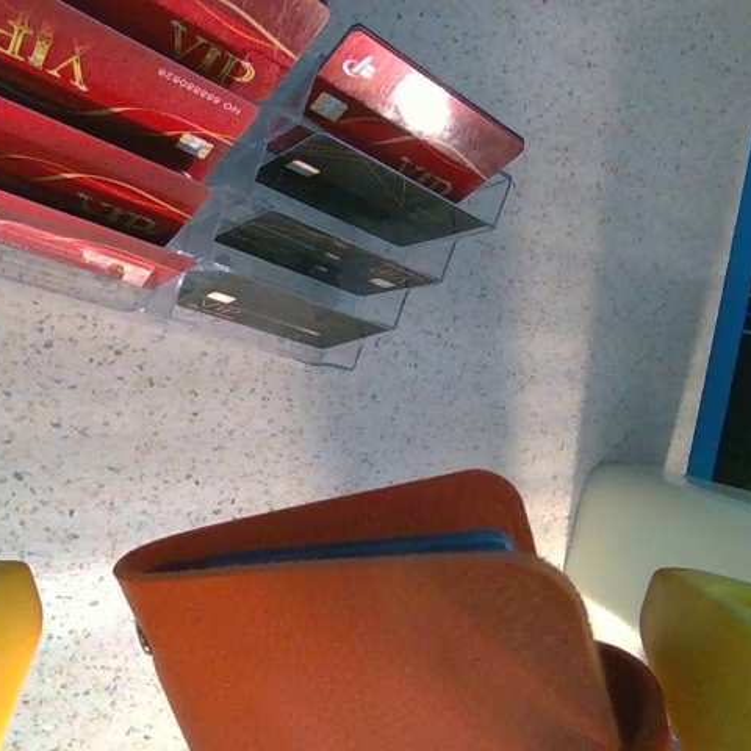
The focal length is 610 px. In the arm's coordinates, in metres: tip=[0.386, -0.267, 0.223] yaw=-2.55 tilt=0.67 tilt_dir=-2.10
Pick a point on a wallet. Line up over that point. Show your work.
Wallet: at (384, 618)
Going straight down, the gripper lands at: (338, 598)
Gap right in the picture: about 0.004 m
Gap up in the picture: about -0.001 m
Picture right, in the arm's axes = (cos(yaw), sin(yaw)) = (cos(-2.55), sin(-2.55)) = (-0.830, -0.558)
Picture up, in the arm's axes = (-sin(yaw), cos(yaw)) = (0.558, -0.830)
Move = gap right * picture right + gap up * picture up = 0.004 * (-0.830, -0.558) + (-0.001) * (0.558, -0.830) = (-0.004, -0.001) m
New position = tip + move = (0.386, -0.267) + (-0.004, -0.001) = (0.382, -0.268) m
Distance to move = sqrt((-0.004)^2 + (-0.001)^2) = 0.004 m
Lined up to begin with (within 0.02 m)? 0.004 < 0.02, so yes
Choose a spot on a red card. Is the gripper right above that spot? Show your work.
Red card: at (46, 55)
Going straight down, the gripper lands at: (338, 598)
Gap right in the picture: about -0.010 m
Gap up in the picture: about 0.108 m
Picture right, in the arm's axes = (cos(yaw), sin(yaw)) = (cos(-2.55), sin(-2.55)) = (-0.830, -0.558)
Picture up, in the arm's axes = (-sin(yaw), cos(yaw)) = (0.558, -0.830)
Move = gap right * picture right + gap up * picture up = -0.010 * (-0.830, -0.558) + 0.108 * (0.558, -0.830) = (0.069, -0.084) m
New position = tip + move = (0.386, -0.267) + (0.069, -0.084) = (0.455, -0.351) m
Distance to move = sqrt(0.069^2 + (-0.084)^2) = 0.109 m
Lined up (within 0.02 m)? 0.109 >= 0.02, so no
